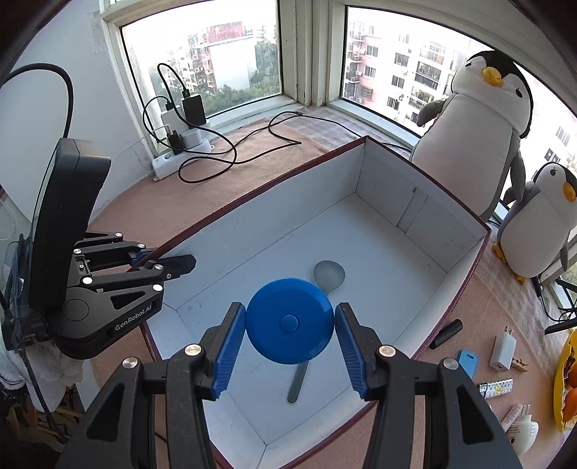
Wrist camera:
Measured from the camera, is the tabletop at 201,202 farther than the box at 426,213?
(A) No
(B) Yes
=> (B)
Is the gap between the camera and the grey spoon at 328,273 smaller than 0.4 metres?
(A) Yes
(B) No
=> (A)
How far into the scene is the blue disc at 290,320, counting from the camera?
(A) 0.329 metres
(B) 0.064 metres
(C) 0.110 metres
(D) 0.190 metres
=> (C)
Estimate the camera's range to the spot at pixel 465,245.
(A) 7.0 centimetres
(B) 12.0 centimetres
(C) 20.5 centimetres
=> (C)
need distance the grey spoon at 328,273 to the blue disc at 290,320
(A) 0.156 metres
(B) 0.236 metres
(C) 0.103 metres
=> (A)
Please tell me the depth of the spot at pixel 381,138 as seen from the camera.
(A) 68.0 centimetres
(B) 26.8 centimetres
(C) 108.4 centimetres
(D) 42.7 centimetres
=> (D)
